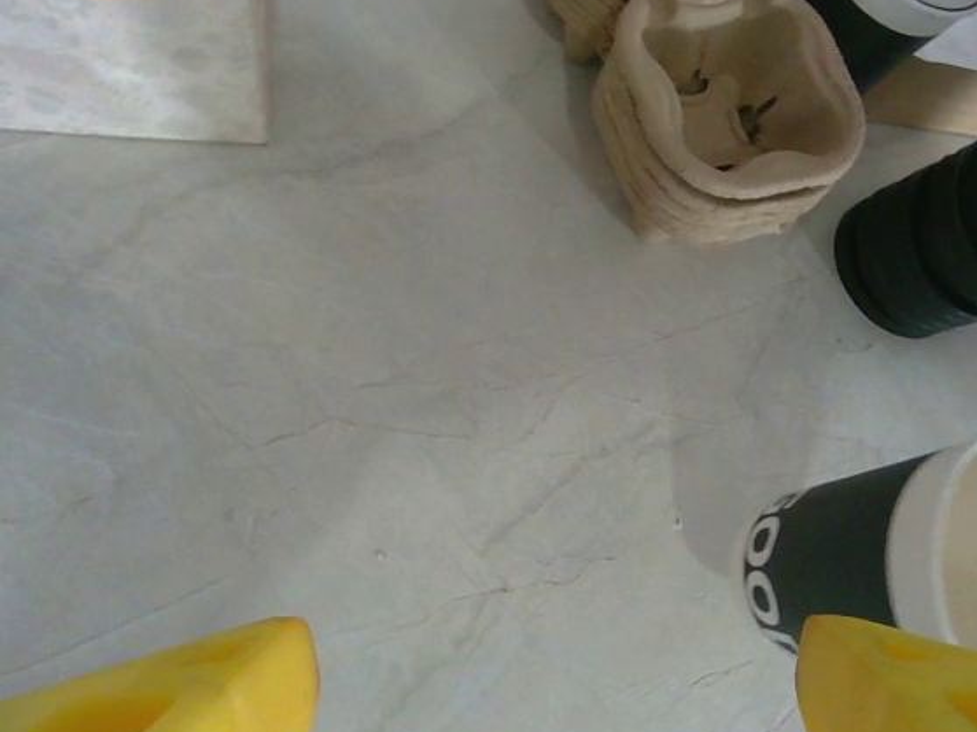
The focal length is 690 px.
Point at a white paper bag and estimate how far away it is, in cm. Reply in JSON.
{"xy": [130, 55], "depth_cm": 24.8}
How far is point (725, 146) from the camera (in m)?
0.337
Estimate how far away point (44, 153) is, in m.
0.284
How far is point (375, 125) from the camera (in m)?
0.333
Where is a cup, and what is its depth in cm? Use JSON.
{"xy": [970, 545], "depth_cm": 17.9}
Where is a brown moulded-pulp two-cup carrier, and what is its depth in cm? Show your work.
Location: (729, 112)
Opposite edges: (599, 125), (831, 35)
Span in the image = √((831 − 599)² + (125 − 35)²) = 249 px
True span ≈ 11.3 cm
Depth = focal length × true span ÷ span in the image = 690 × 11.3 ÷ 249 = 31.3 cm
